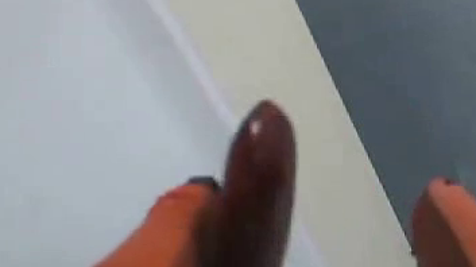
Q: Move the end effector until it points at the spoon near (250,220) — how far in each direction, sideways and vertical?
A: 1.3 cm left, 0.9 cm up.
